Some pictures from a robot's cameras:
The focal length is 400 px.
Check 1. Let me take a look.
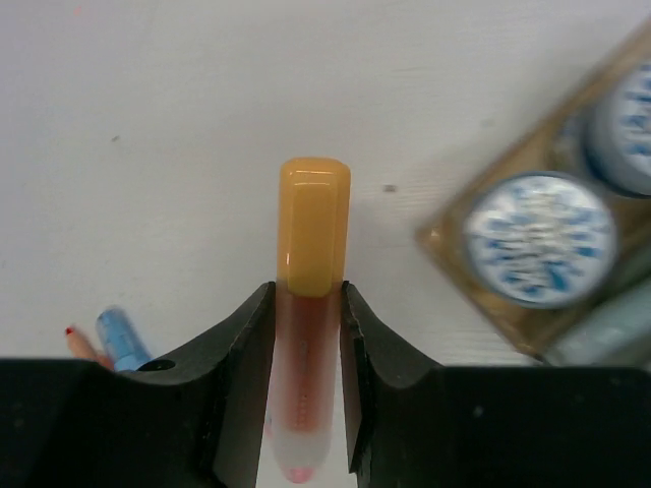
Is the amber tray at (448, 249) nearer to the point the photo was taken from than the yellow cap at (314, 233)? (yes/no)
No

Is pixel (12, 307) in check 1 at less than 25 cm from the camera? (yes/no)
No

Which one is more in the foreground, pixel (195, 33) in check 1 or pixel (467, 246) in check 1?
Pixel (467, 246) in check 1

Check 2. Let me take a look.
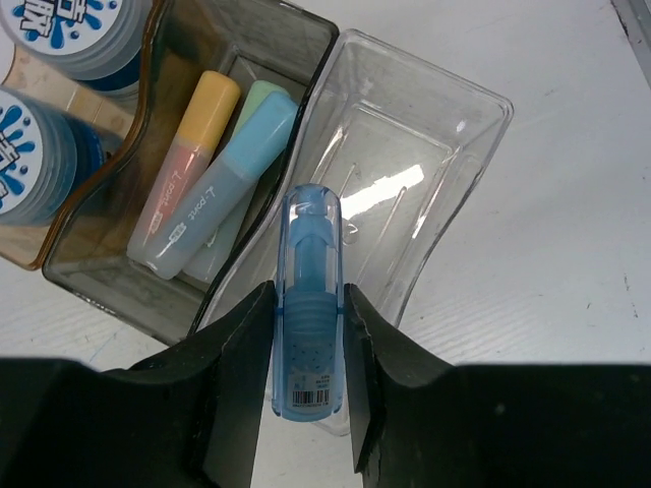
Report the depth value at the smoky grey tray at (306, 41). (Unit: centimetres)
~19.0 cm

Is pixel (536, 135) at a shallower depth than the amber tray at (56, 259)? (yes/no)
No

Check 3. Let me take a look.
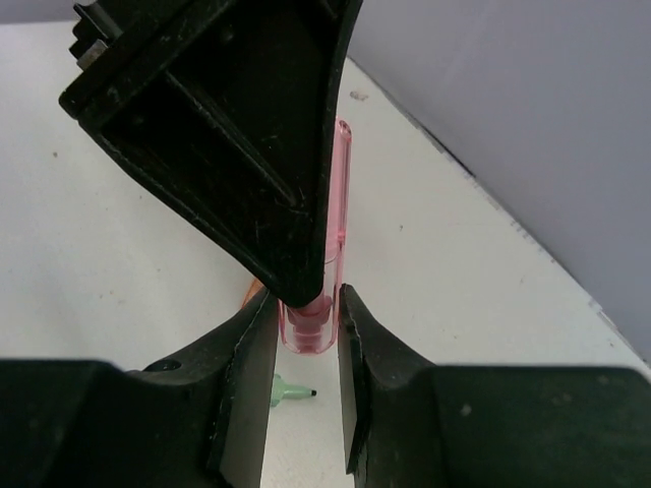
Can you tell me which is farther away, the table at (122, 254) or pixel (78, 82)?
The table at (122, 254)

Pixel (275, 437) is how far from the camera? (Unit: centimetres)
~33.6 cm

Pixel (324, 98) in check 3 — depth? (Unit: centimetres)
~10.3 cm

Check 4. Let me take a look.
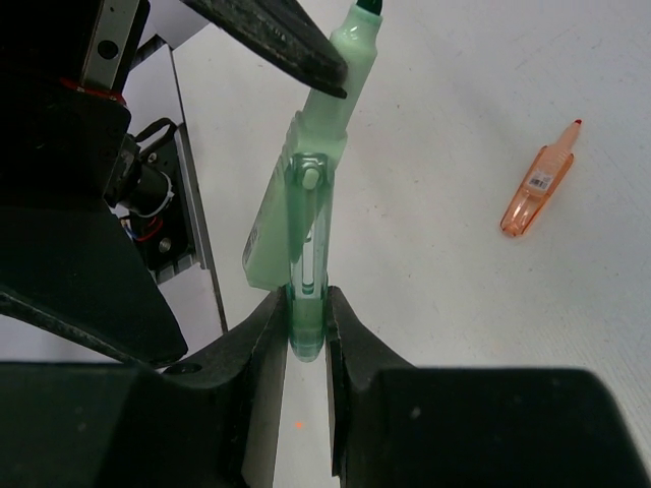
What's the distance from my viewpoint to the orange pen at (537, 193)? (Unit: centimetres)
~32.8 cm

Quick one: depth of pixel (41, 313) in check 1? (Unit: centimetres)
~31.4 cm

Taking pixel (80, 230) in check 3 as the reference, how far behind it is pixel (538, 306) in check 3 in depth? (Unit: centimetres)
~10.9 cm

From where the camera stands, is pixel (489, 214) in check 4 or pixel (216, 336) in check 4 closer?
Pixel (489, 214) in check 4

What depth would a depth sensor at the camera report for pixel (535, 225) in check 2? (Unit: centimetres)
~22.5 cm

